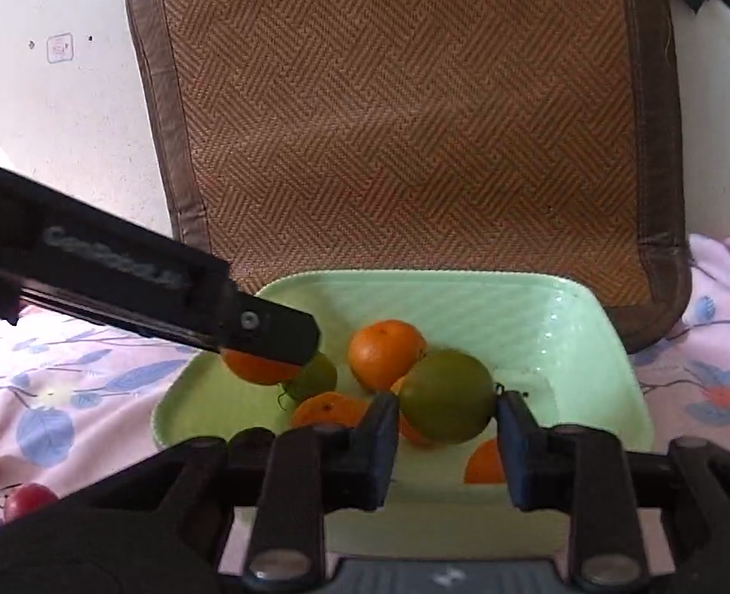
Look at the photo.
From where the picture was taken, the spot at pixel x=712, y=79 is about 12.0 inches away.
From the camera's viewpoint, the farther of the spot at pixel x=465, y=143 and the spot at pixel x=1, y=424 is the spot at pixel x=465, y=143.
Looking at the spot at pixel x=671, y=88 and the spot at pixel x=307, y=340, the camera sits closer to the spot at pixel x=307, y=340.
